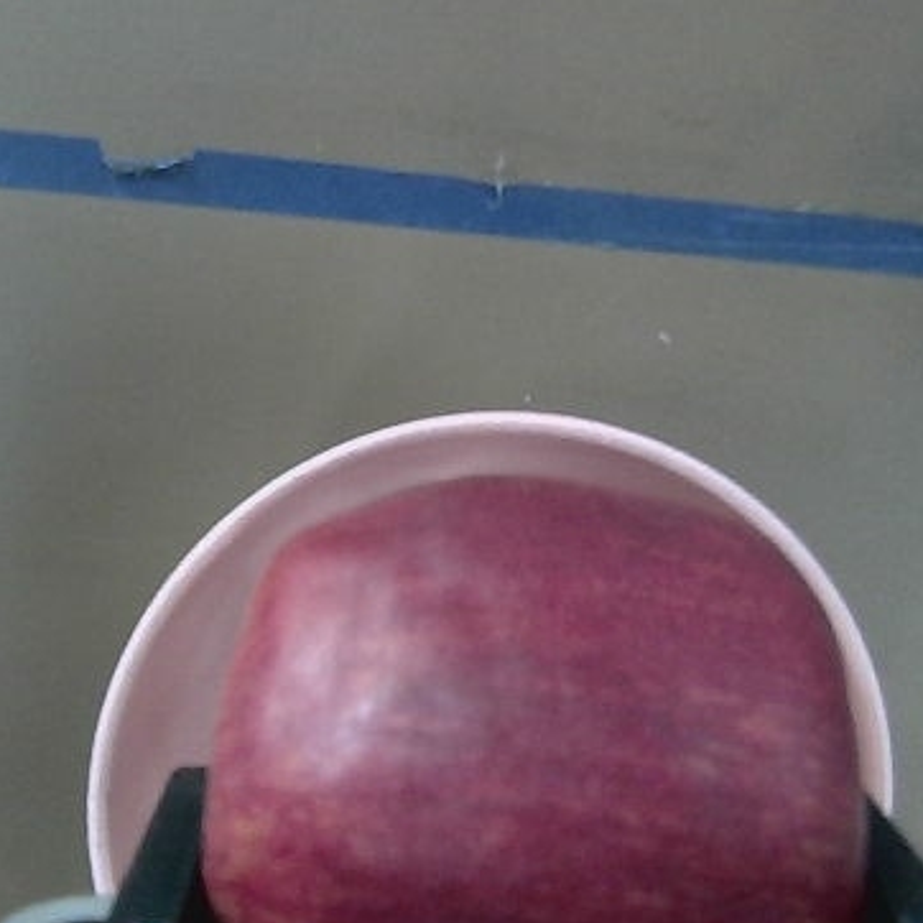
Question: To center the pink bowl at pixel (x=161, y=702) on the gripper's axis, what sideways and vertical motion is required? No need to be exact.
Answer: To aim the arm at the pink bowl at pixel (x=161, y=702), jog it 50 millimeters left and 11 millimeters up.

Question: tcp to the pink bowl at pixel (x=161, y=702) along the approach axis, how far
No need to be exact.
Answer: The remaining forward travel before the fingers are even with the pink bowl at pixel (x=161, y=702) is 18 millimeters.

Question: How far is the apple at pixel (x=536, y=829) displaced sideways from the gripper fingers? No need to be exact.
Answer: Centering the tool tip on the apple at pixel (x=536, y=829) calls for a sideways translation of 1 millimeter right.

